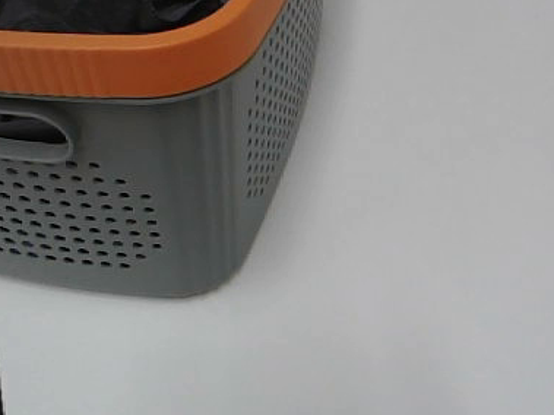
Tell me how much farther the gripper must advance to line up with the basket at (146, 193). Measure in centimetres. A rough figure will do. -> Looks like 21cm.
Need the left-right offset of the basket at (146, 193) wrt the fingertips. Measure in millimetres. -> About 62mm left.
